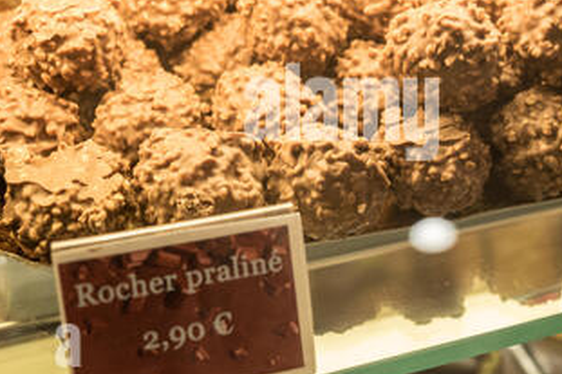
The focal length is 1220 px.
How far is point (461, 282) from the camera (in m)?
0.488
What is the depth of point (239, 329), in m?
0.400
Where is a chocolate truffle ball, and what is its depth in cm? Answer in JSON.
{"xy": [65, 196], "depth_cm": 42.9}
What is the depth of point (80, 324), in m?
0.388
